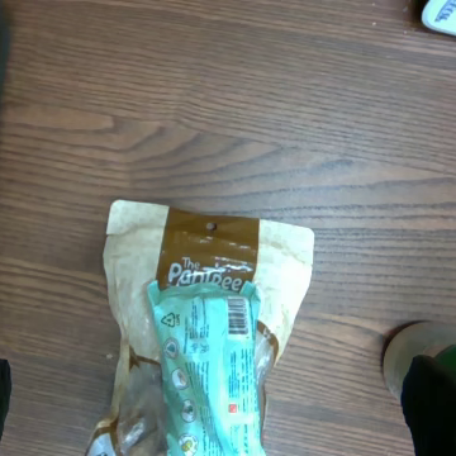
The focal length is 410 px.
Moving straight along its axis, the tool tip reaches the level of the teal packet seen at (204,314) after 144 mm.
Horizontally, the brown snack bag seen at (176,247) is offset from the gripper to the left.
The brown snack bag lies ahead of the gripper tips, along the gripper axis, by 186 mm.
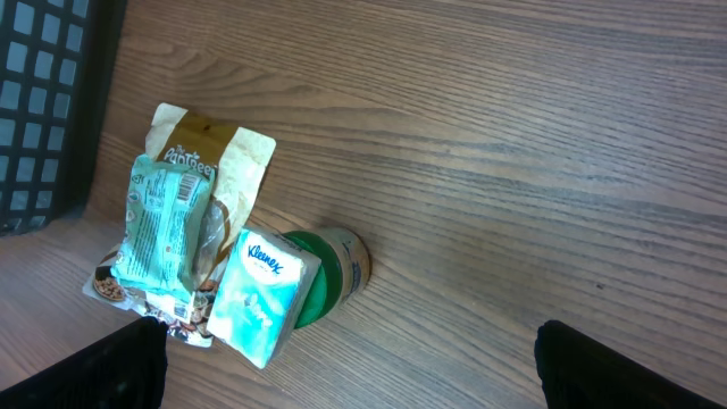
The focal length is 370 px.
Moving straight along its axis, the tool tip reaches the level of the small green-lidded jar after 162 mm.
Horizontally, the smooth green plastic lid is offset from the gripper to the left.
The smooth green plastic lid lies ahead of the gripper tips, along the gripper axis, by 123 mm.
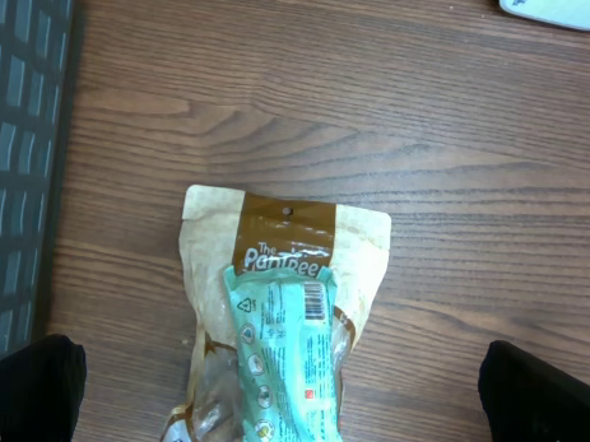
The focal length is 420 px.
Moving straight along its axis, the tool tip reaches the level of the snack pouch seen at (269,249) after 178 mm.
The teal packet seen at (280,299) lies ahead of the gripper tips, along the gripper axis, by 144 mm.
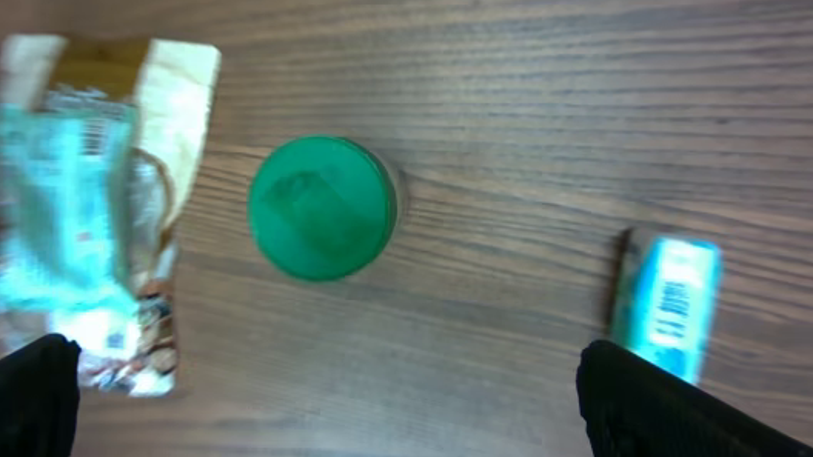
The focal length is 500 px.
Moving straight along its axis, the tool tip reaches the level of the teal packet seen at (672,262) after 113 mm.
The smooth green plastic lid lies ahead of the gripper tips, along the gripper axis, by 127 mm.
